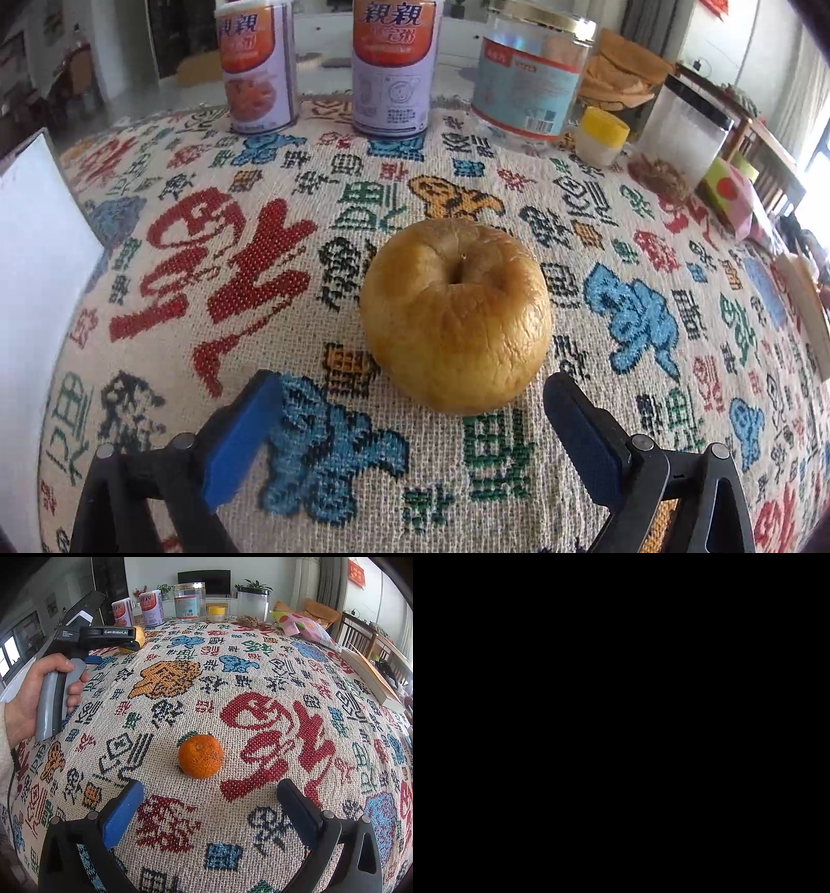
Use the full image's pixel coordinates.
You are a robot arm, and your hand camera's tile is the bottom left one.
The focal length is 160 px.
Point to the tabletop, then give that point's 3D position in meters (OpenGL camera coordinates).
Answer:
(284, 681), at (0.096, 0.070, -0.180)

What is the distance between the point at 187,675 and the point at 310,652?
279 mm

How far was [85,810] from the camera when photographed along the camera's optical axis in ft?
0.309

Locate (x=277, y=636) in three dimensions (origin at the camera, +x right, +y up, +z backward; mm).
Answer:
(161, 238, -301)

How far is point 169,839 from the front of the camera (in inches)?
3.50

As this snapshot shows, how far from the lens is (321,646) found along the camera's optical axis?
0.302m

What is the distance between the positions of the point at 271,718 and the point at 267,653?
0.157 meters

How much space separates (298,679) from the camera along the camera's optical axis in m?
0.191

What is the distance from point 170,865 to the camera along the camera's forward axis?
78mm

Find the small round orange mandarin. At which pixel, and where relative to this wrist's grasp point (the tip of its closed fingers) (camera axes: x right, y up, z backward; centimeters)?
(200, 757), offset (-0.7, 2.3, 2.7)

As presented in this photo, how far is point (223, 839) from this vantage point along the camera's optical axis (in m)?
0.089

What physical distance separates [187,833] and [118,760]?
0.274 ft

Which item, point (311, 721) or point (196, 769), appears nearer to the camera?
point (196, 769)

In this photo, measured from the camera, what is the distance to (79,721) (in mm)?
154

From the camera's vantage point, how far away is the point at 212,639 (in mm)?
272

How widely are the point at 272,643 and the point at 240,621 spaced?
145 mm

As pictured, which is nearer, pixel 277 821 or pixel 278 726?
pixel 277 821

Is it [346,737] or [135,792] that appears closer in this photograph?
[135,792]

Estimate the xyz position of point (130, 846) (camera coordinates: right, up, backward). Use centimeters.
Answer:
(-5.5, -7.7, -8.3)
